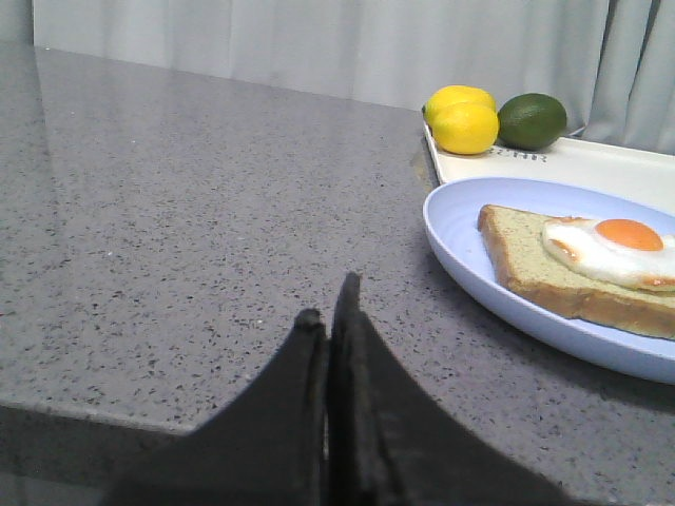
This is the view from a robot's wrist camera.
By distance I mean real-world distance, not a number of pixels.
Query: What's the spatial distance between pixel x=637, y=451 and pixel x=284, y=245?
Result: approx. 209 mm
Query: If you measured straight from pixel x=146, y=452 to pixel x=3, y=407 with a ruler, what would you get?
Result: approx. 53 mm
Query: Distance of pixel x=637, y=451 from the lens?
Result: approx. 208 mm
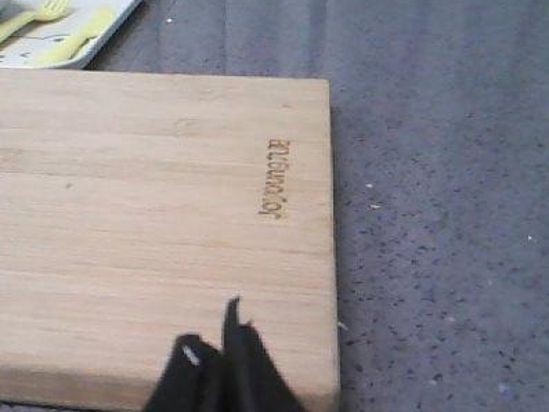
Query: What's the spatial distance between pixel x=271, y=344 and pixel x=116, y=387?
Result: approx. 46 mm
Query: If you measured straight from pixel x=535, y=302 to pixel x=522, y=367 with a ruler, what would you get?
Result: approx. 36 mm
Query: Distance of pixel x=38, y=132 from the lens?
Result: approx. 319 mm
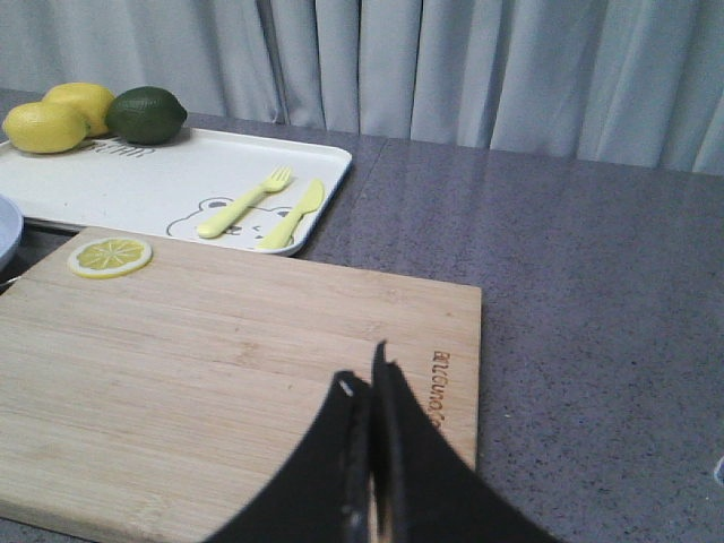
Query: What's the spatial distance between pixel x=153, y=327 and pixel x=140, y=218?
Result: approx. 188 mm
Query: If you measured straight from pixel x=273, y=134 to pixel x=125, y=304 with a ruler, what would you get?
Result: approx. 434 mm
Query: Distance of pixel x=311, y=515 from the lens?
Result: approx. 66 mm
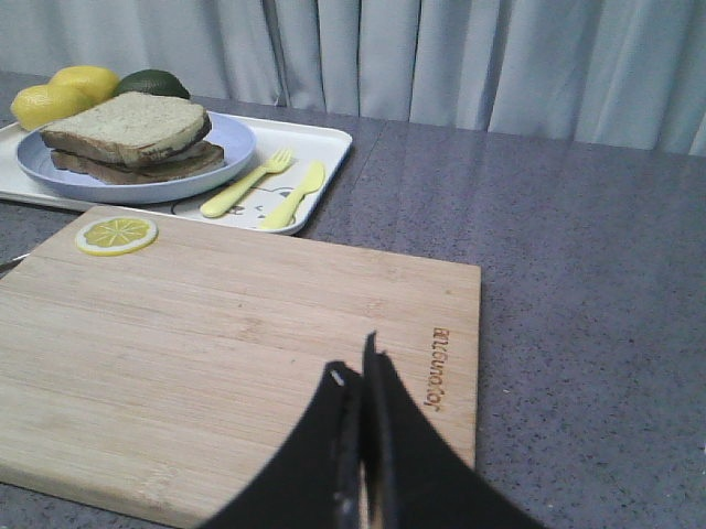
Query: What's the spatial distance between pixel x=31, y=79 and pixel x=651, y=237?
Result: approx. 848 mm
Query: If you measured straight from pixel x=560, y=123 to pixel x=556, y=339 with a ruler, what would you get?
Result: approx. 438 mm
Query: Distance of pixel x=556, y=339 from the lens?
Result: approx. 379 mm
